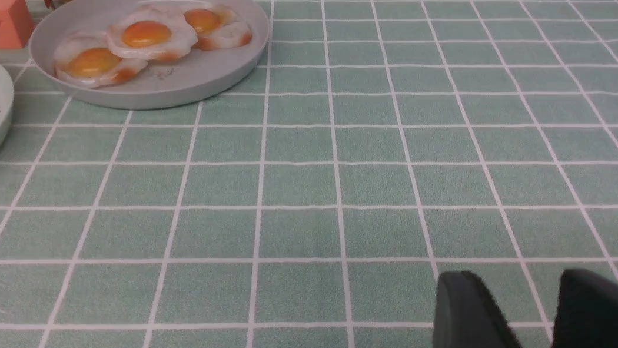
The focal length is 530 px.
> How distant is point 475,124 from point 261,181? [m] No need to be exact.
Roughly 0.16m.
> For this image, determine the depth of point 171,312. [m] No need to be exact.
It's about 0.26m away.
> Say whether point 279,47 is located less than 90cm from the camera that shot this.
yes
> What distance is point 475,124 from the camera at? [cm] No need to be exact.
Depth: 37cm.
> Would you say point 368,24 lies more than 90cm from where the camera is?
no
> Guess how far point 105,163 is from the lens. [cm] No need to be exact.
34cm, roughly.
